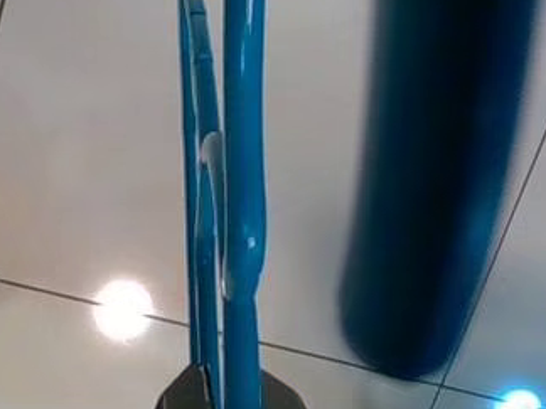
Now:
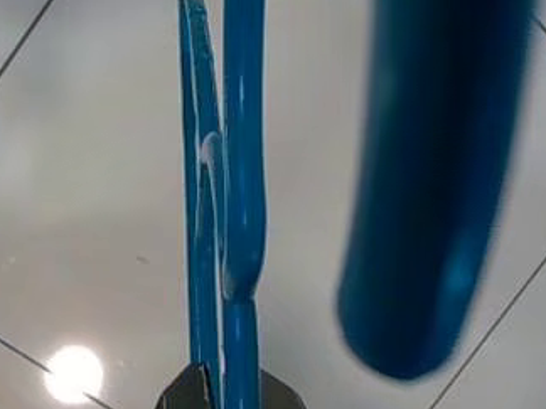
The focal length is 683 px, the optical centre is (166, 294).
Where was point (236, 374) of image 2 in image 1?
on the gripper
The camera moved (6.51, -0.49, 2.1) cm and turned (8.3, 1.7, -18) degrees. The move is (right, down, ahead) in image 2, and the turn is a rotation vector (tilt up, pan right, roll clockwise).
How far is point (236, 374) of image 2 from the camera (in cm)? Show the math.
In image 1: it moves with the camera, so can't triangulate
Estimated depth ≈ 7.3 cm
